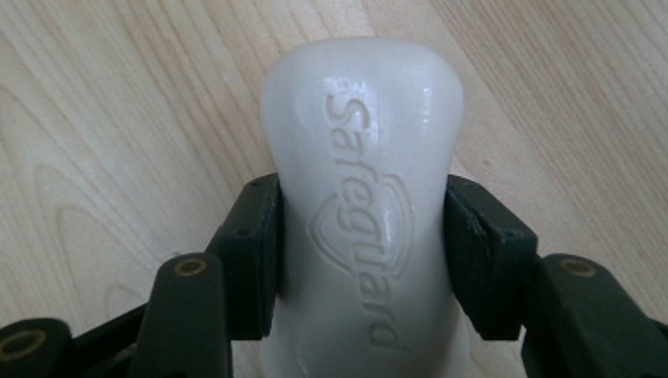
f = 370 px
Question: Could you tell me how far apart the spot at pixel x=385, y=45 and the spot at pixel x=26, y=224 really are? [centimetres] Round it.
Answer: My estimate is 12cm.

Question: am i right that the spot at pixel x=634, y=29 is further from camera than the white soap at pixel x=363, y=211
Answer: Yes.

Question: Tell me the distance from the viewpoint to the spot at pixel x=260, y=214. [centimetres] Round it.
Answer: Roughly 8cm.

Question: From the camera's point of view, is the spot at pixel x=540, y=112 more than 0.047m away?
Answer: Yes.

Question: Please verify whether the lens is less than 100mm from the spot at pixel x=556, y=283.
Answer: Yes.

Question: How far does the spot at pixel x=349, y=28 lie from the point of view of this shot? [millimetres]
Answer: Maybe 113mm.

